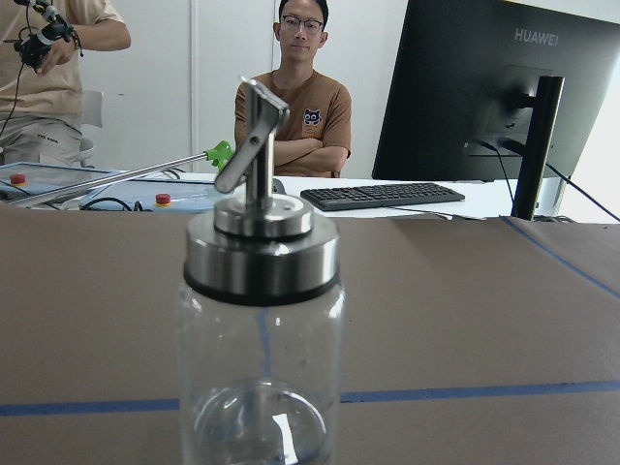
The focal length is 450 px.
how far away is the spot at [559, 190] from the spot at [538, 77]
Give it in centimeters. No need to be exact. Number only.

35

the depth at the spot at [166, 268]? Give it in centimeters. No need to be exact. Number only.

49

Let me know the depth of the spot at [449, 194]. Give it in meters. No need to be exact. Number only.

1.26

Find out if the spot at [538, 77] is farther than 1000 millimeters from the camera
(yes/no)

no

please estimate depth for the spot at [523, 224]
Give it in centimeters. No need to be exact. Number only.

73

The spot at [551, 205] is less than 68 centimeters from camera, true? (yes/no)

no

